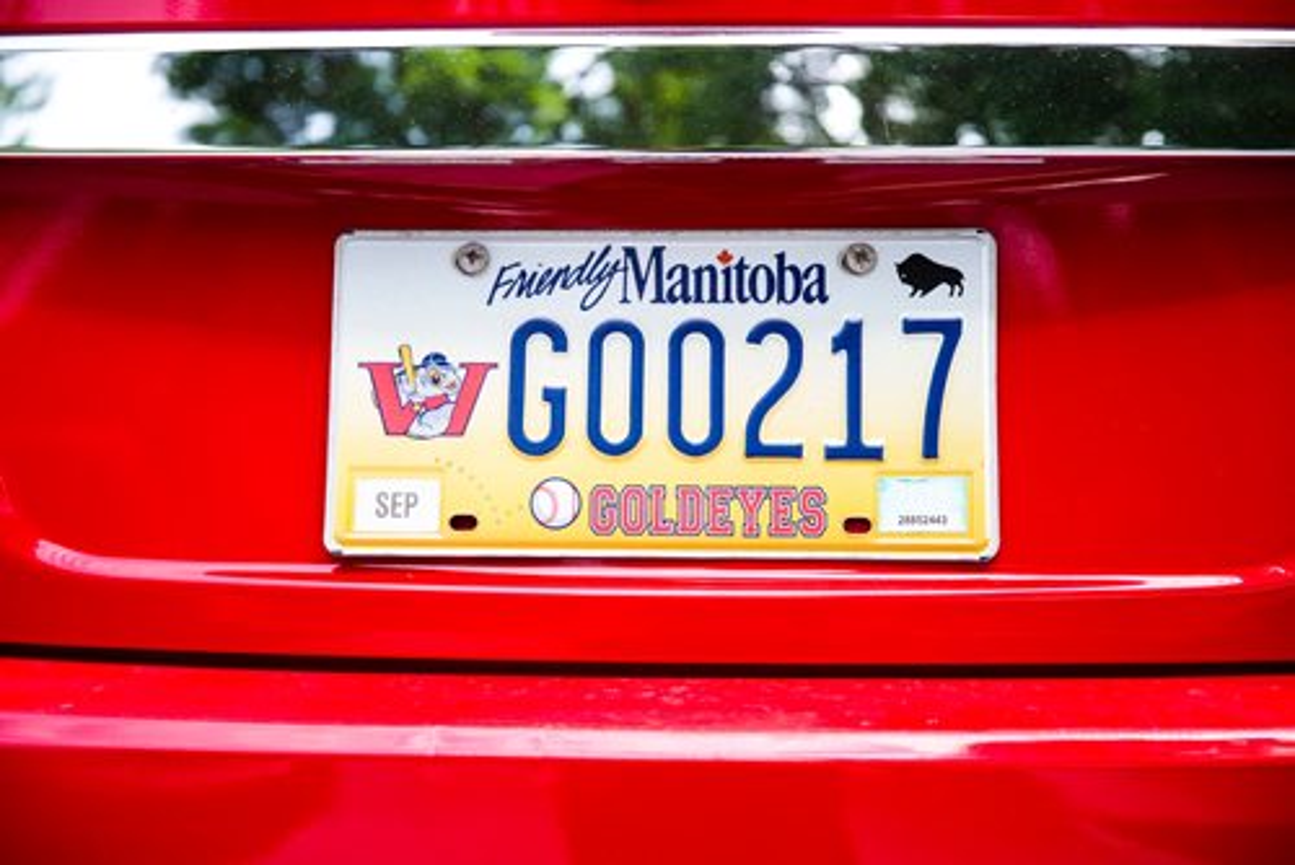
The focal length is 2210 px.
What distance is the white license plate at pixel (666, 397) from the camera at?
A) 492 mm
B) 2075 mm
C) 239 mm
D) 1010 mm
D)

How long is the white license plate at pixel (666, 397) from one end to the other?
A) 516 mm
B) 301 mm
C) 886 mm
B)

